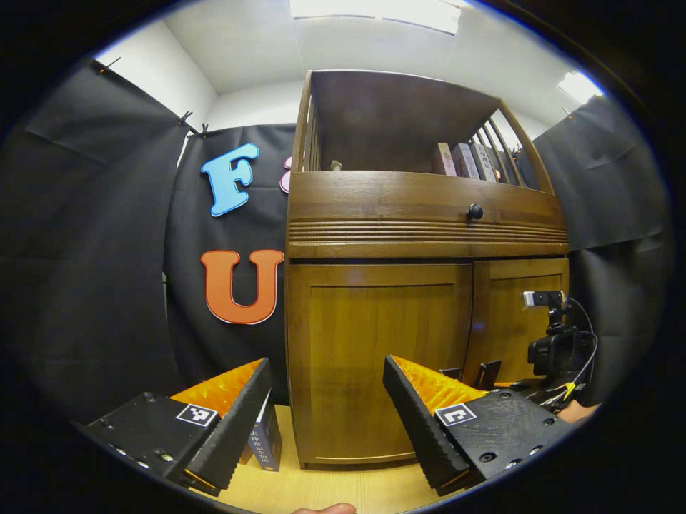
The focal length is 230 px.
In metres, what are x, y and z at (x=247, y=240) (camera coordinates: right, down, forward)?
(-0.329, -0.067, 0.739)

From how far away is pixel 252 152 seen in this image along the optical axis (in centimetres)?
77.8

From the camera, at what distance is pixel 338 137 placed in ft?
2.21

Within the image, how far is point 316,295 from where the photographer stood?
10.45 inches

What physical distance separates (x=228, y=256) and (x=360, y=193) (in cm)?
60.9

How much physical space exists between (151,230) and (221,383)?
756mm

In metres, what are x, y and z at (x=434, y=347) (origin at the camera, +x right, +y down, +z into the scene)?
(0.126, 0.139, 0.272)

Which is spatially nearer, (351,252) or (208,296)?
(351,252)

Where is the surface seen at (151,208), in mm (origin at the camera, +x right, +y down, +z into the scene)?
(-639, -188, 548)

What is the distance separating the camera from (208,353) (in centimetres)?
65.6

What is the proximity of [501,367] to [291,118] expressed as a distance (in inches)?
50.81

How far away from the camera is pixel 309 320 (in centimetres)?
26.0

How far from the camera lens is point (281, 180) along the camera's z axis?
0.78 metres

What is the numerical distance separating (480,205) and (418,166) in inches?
20.32

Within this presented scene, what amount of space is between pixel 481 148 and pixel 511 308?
601mm

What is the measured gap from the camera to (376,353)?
0.27m

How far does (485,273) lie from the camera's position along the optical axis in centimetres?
28.5

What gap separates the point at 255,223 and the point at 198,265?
0.890 ft

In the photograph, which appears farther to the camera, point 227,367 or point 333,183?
point 227,367

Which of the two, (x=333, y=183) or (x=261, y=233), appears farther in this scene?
(x=261, y=233)

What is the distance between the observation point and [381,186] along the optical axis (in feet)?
0.94
